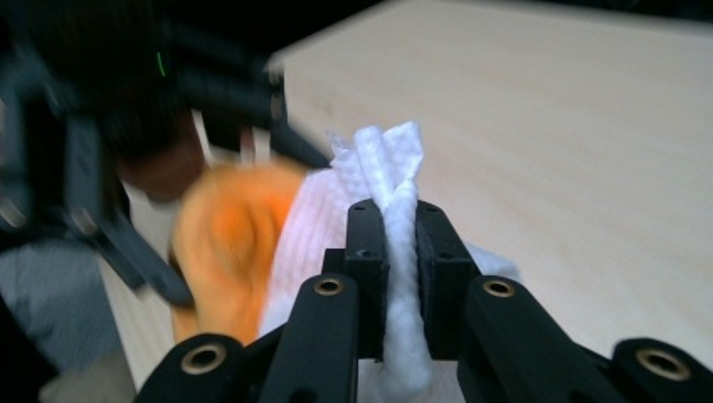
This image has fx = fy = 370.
How far away from the viewer does the toy located at (227,244) sit (mm)? It's 117mm away.
How far away from the viewer does the wipe located at (382,158) sit (mm)? It's 127mm away.
How far away from the viewer does pixel (162,318) sit (mm)? It's 244mm away.
How far away from the viewer does pixel (224,321) sit (mm)? It's 101mm away.
How far away from the viewer does pixel (51,172) sit (mm)? It's 132mm away.
How far away from the viewer does pixel (616,289) sit (mm)? It's 205mm away.
What's the straight distance from the wipe located at (382,158) over to the toy located at (227,244) (mm)? approx 59mm
